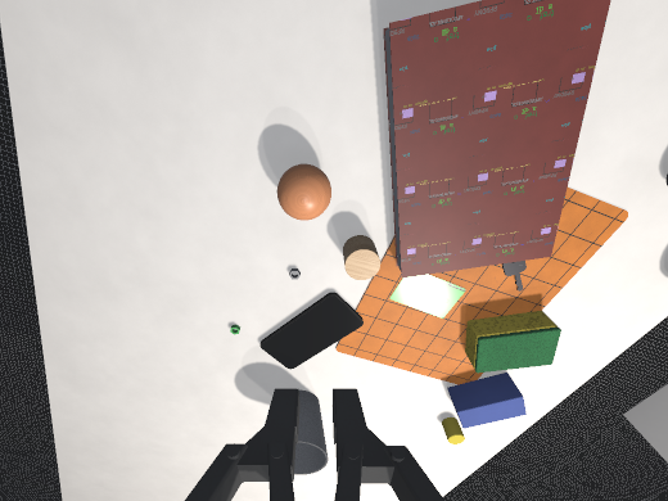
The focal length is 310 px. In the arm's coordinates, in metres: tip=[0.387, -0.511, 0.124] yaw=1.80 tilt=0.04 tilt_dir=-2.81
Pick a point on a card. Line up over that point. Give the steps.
Card: pixel (428, 294)
Where the gripper would land: (318, 215)
Offset right in the image ≈ 0.147 m
Offset up in the image ≈ -0.129 m
Image right, in the arm's axes = (cos(yaw), sin(yaw)) = (cos(1.80), sin(1.80)) = (-0.227, 0.974)
Image up, in the arm's axes = (-sin(yaw), cos(yaw)) = (-0.974, -0.227)
Move = offset right · image right + offset up · image up = 0.147 · (-0.227, 0.974) + (-0.129) · (-0.974, -0.227) = (0.092, 0.172) m
Goal = tip + move = (0.387, -0.511) + (0.092, 0.172) = (0.479, -0.339) m
Distance to move = √(0.092² + 0.172²) = 0.195 m
Already lined up (within 0.02 m)? 0.195 ≥ 0.02, so no
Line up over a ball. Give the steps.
Ball: pixel (303, 192)
Where the gripper would land: (318, 215)
Offset right in the image ≈ -0.014 m
Offset up in the image ≈ 0.029 m
Image right, in the arm's axes = (cos(yaw), sin(yaw)) = (cos(1.80), sin(1.80)) = (-0.227, 0.974)
Image up, in the arm's axes = (-sin(yaw), cos(yaw)) = (-0.974, -0.227)
Move = offset right · image right + offset up · image up = -0.014 · (-0.227, 0.974) + 0.029 · (-0.974, -0.227) = (-0.025, -0.020) m
Goal = tip + move = (0.387, -0.511) + (-0.025, -0.020) = (0.362, -0.531) m
Distance to move = √((-0.025)² + (-0.020)²) = 0.032 m
Already lined up (within 0.02 m)? 0.032 ≥ 0.02, so no
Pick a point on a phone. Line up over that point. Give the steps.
Phone: pixel (312, 330)
Where the gripper would land: (318, 215)
Offset right in the image ≈ -0.009 m
Offset up in the image ≈ -0.186 m
Image right, in the arm's axes = (cos(yaw), sin(yaw)) = (cos(1.80), sin(1.80)) = (-0.227, 0.974)
Image up, in the arm's axes = (-sin(yaw), cos(yaw)) = (-0.974, -0.227)
Move = offset right · image right + offset up · image up = -0.009 · (-0.227, 0.974) + (-0.186) · (-0.974, -0.227) = (0.183, 0.033) m
Goal = tip + move = (0.387, -0.511) + (0.183, 0.033) = (0.570, -0.478) m
Distance to move = √(0.183² + 0.033²) = 0.186 m
Already lined up (within 0.02 m)? 0.186 ≥ 0.02, so no
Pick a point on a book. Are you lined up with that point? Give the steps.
Book: pixel (490, 122)
Where the gripper would land: (318, 215)
Offset right in the image ≈ 0.157 m
Offset up in the image ≈ 0.083 m
Image right, in the arm's axes = (cos(yaw), sin(yaw)) = (cos(1.80), sin(1.80)) = (-0.227, 0.974)
Image up, in the arm's axes = (-sin(yaw), cos(yaw)) = (-0.974, -0.227)
Move = offset right · image right + offset up · image up = 0.157 · (-0.227, 0.974) + 0.083 · (-0.974, -0.227) = (-0.116, 0.134) m
Goal = tip + move = (0.387, -0.511) + (-0.116, 0.134) = (0.271, -0.377) m
Distance to move = √((-0.116)² + 0.134²) = 0.177 m
Lined up (within 0.02 m)? 0.177 ≥ 0.02, so no
